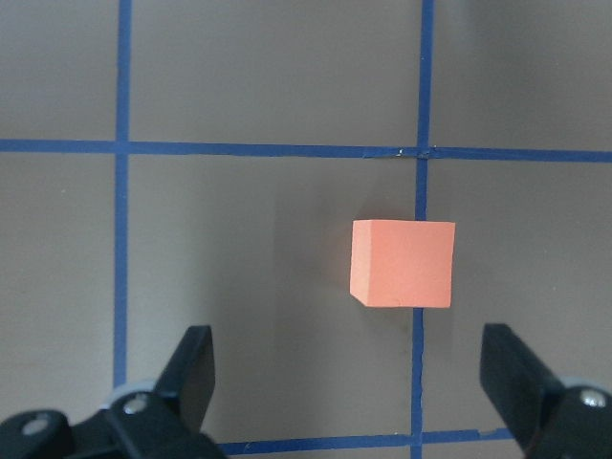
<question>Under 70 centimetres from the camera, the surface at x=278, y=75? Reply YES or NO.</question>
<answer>YES.</answer>
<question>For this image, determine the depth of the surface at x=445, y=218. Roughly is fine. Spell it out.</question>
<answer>Thirty-eight centimetres.</answer>
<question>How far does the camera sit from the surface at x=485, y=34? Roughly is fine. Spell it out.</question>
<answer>Thirty-eight centimetres.</answer>
